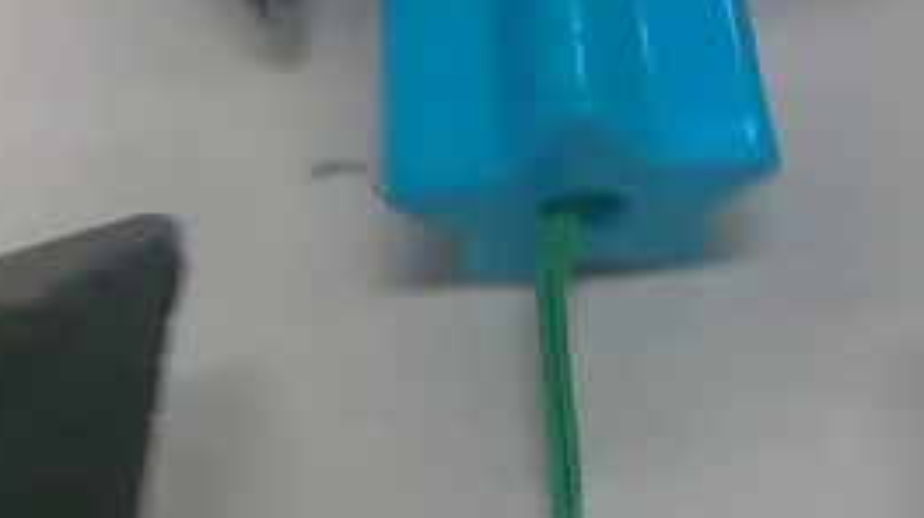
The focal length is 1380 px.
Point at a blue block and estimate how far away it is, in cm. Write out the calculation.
Pixel: (568, 22)
Edge pixels: (387, 73), (752, 33)
Apparent size = sqrt((752 - 387)^2 + (73 - 33)^2) = 367 px
True size ≈ 3.1 cm
Depth = focal length * true size / apparent size = 1380 * 3.1 / 367 = 11.7 cm
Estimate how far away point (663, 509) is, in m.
0.117
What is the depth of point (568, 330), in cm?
12.3
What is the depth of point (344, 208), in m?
0.133
